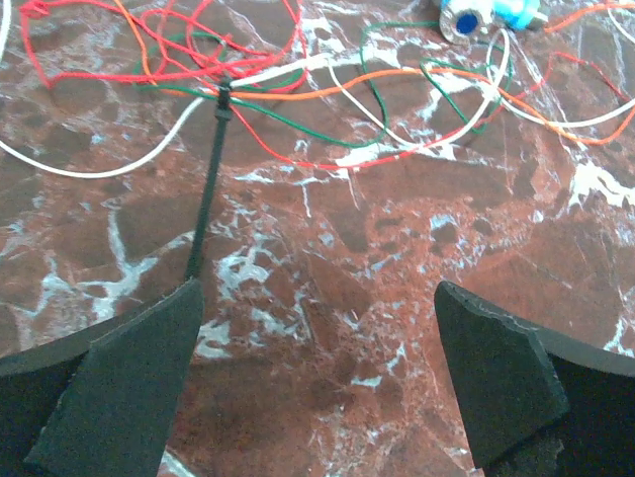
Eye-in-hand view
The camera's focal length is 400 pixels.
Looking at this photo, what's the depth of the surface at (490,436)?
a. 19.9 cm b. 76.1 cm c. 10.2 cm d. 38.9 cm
c
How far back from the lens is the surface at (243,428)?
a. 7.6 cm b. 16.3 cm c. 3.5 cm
b
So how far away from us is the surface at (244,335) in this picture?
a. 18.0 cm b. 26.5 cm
a
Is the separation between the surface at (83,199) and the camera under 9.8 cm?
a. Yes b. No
b
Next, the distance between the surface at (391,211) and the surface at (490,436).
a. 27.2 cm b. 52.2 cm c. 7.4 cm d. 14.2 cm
d
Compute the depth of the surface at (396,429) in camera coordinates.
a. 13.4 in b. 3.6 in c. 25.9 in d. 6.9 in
d
